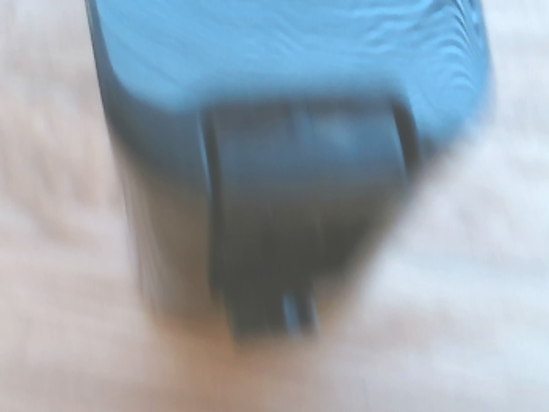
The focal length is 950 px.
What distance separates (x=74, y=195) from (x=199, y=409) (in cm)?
8.6

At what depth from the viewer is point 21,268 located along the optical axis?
0.327 m

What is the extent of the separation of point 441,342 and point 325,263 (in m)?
0.096

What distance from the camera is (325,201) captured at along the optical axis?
0.638ft

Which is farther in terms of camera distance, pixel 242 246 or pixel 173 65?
pixel 242 246

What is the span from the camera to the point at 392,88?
18.9cm

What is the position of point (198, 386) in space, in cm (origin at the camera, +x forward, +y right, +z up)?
(32.5, -2.6, -6.1)

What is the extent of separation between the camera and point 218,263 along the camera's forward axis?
0.789ft

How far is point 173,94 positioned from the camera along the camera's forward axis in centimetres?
18.5

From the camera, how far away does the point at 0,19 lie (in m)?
0.348

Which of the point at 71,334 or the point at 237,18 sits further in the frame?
the point at 71,334

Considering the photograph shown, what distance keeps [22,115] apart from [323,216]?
0.172 m

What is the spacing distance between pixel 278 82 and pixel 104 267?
16.2 cm

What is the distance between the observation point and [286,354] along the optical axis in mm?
331

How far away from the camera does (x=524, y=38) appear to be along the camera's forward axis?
36.9 centimetres

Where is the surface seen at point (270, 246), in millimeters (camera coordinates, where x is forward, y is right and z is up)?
(227, -1, -10)

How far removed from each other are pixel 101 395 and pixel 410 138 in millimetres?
175

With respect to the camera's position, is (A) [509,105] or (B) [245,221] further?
(A) [509,105]

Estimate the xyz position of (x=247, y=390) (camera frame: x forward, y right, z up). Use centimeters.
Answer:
(32.7, -0.9, -6.2)

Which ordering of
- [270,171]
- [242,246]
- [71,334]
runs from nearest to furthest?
[270,171] → [242,246] → [71,334]

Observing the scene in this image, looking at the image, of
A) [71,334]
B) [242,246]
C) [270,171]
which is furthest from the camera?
[71,334]

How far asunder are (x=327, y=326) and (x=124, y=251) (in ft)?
0.245

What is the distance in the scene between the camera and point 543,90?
1.196ft
